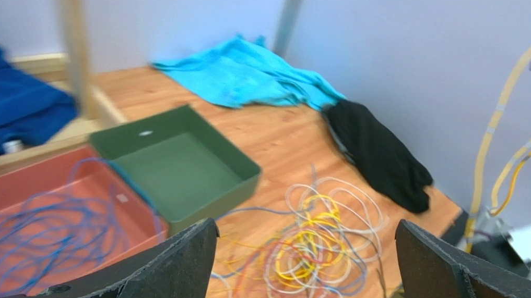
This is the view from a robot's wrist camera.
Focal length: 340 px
Compared with the jaws, is the red tray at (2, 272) on the left or the right?
left

How far is it, along the gripper's heading, from the fingertips to the red tray?
~9.2 cm

